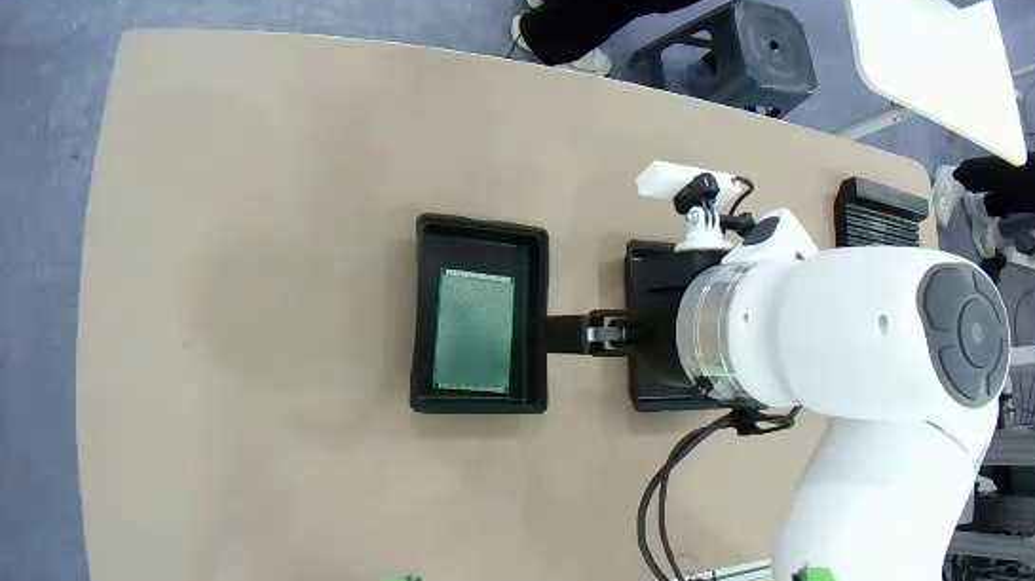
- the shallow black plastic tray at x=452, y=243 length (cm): 19
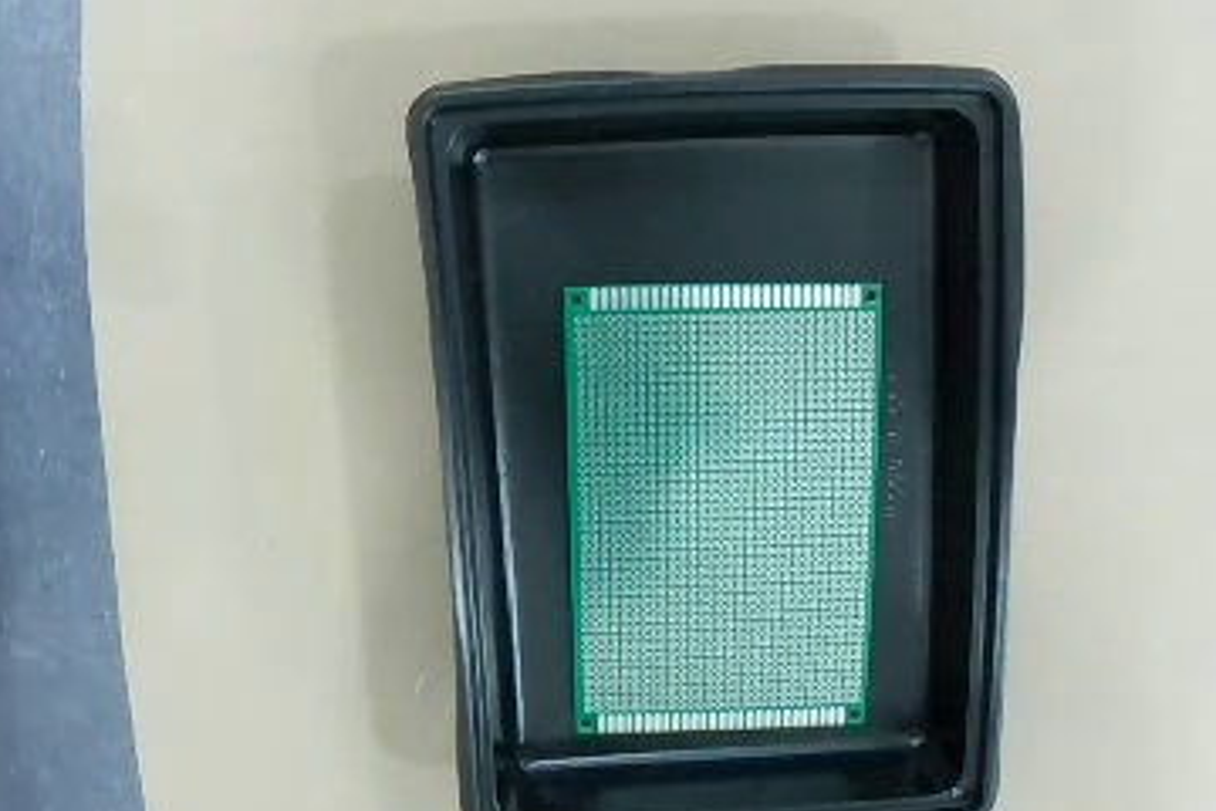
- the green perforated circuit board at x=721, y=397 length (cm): 12
